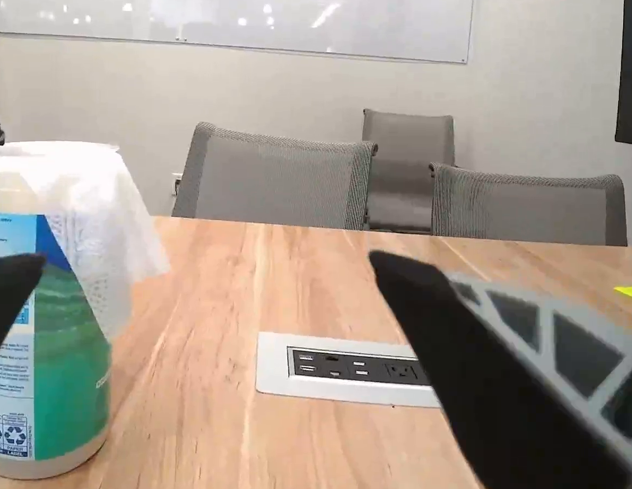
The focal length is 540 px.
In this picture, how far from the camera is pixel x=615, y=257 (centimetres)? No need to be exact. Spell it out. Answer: One hundred ten centimetres.
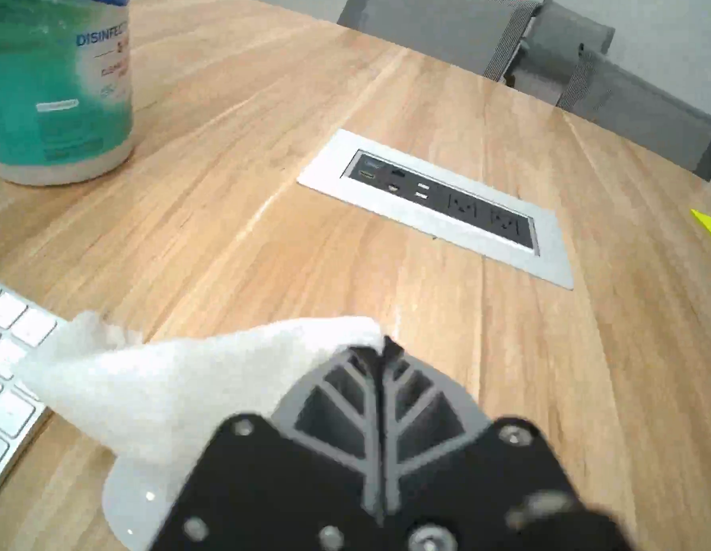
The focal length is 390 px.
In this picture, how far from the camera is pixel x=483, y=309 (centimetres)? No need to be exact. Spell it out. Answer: Twenty-six centimetres.
